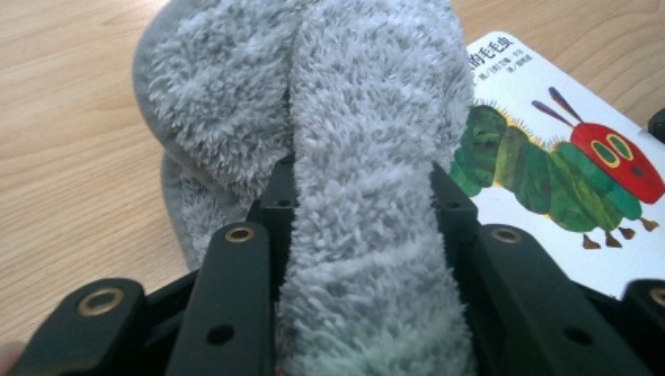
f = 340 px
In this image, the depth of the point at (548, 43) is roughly 19.9 centimetres.
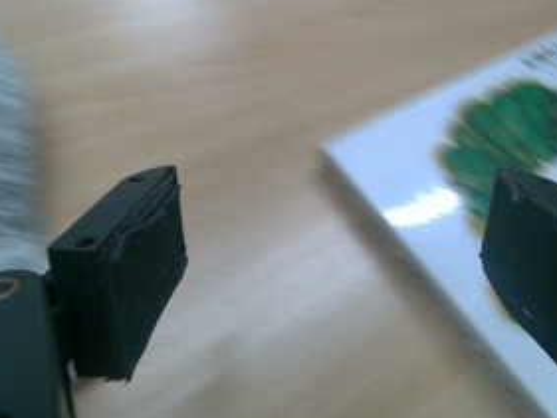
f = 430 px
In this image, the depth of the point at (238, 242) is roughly 17.3 centimetres.
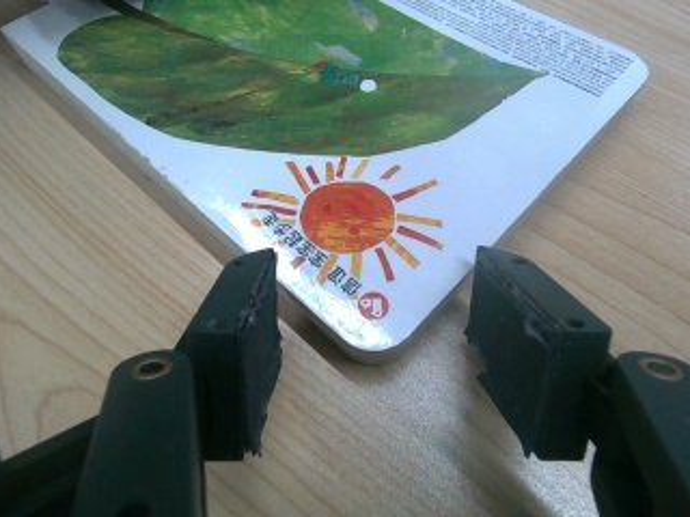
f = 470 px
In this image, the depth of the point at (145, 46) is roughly 15.4 centimetres.
